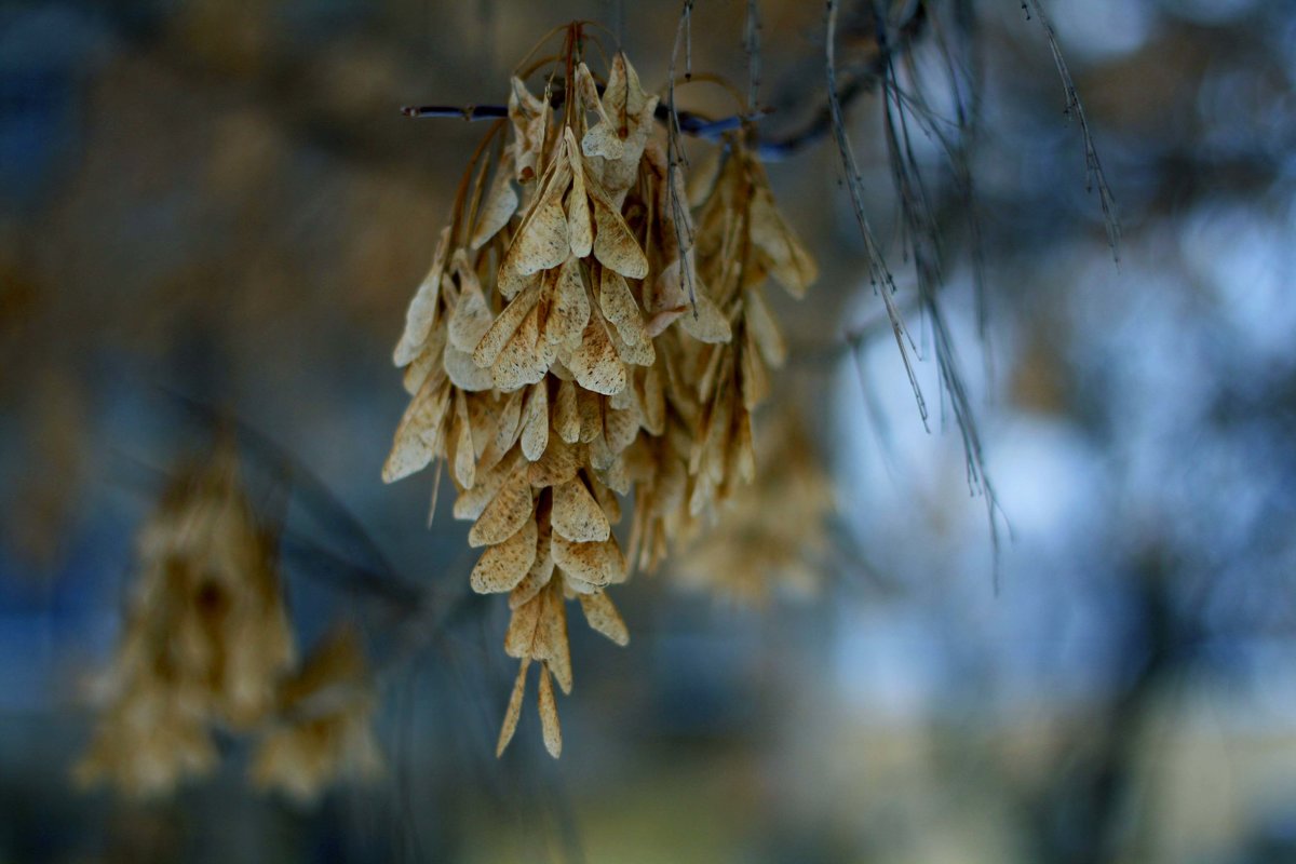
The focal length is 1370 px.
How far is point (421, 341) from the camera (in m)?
0.308
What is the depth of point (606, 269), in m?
0.288
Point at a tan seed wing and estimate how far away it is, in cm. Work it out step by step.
Position in the image: (422, 306)
Opposite edges: (402, 365), (448, 226)
Size in pixels = sqrt((448 - 402)^2 + (365 - 226)^2) = 146 px
True size ≈ 3.3 cm
Distance = focal length * true size / size in pixels = 1370 * 3.3 / 146 = 31.0 cm
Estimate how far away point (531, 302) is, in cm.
28.5
